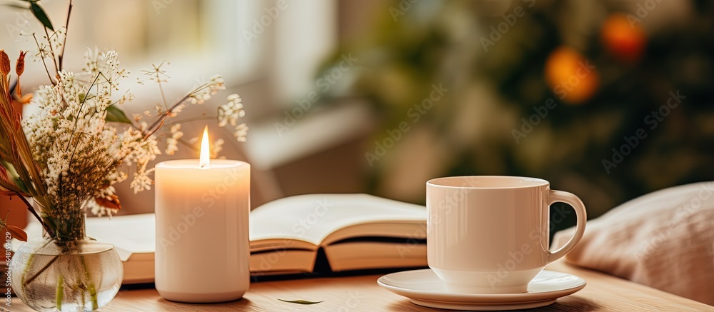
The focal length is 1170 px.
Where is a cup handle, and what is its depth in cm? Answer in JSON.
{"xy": [578, 225], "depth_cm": 86.4}
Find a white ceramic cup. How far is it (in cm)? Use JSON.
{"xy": [493, 230], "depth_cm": 82.5}
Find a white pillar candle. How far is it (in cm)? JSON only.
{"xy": [202, 230], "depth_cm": 85.4}
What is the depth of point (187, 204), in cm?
85.6
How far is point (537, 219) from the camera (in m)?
0.838
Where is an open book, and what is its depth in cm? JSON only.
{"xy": [293, 234], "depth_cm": 97.6}
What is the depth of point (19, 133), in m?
0.809
